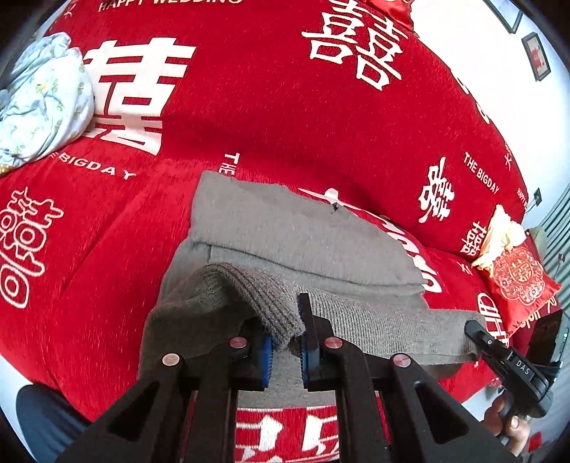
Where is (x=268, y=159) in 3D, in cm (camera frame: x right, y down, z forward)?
(-4.0, -18.4, 45.7)

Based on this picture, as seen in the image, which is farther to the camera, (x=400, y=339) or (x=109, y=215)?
(x=109, y=215)

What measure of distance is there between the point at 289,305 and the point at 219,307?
0.149 feet

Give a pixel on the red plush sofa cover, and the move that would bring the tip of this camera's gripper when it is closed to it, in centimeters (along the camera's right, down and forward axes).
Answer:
[285,107], offset (-0.3, -30.7, 24.9)

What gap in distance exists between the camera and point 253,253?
0.830 feet

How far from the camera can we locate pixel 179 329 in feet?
0.392

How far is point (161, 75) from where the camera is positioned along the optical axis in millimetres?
317

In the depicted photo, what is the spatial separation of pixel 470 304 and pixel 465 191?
0.379 m

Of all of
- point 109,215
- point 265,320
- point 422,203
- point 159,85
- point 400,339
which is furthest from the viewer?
point 422,203

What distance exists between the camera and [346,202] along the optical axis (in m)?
0.549

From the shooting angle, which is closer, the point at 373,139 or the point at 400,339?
the point at 400,339

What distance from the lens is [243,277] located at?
0.111 m

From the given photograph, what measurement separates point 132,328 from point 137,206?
0.197 meters

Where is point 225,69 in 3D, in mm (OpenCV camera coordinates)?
(-129, -367, 344)

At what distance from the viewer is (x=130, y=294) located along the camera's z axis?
18.1 centimetres

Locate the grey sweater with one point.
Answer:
(292, 235)

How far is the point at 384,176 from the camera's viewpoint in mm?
470

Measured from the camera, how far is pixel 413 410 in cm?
4.3

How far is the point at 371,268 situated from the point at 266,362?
0.308 metres
